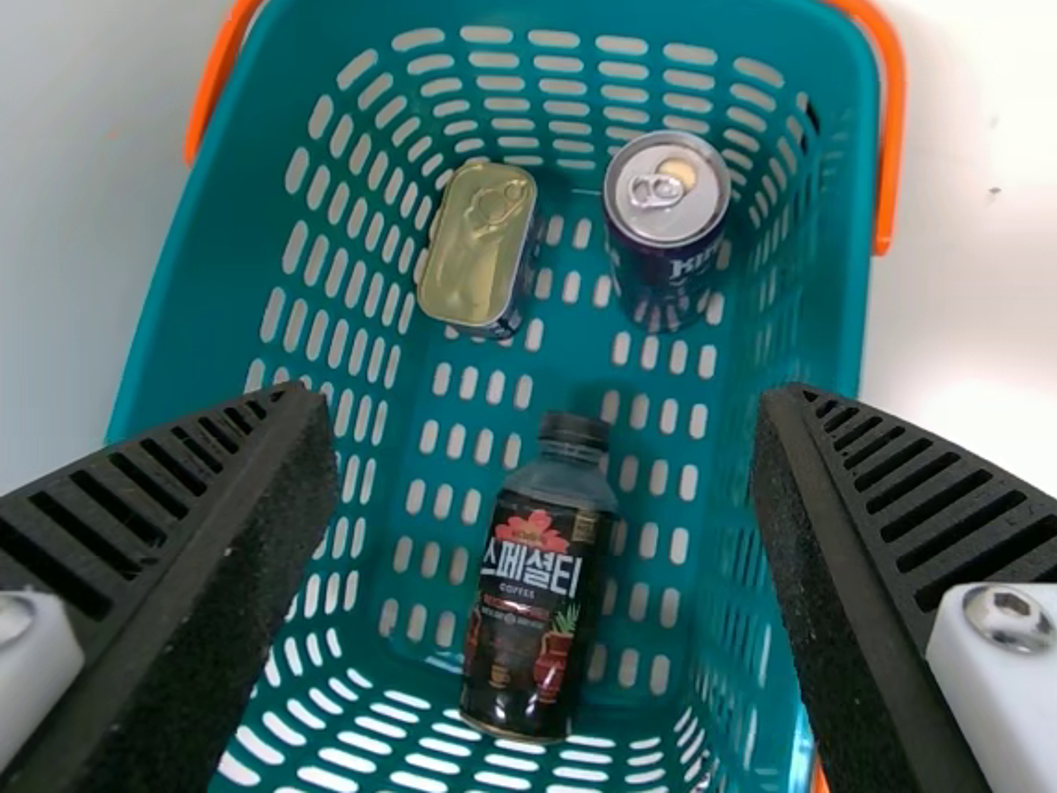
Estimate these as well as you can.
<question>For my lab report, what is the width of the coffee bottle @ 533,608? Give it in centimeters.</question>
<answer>~6.1 centimeters</answer>
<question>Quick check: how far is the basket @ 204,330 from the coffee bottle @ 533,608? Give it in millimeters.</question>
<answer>~200 millimeters</answer>
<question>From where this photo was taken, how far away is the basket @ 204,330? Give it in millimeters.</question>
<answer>~288 millimeters</answer>
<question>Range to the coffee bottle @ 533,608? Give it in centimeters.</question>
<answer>~35.9 centimeters</answer>
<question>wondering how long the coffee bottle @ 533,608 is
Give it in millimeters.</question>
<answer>~160 millimeters</answer>
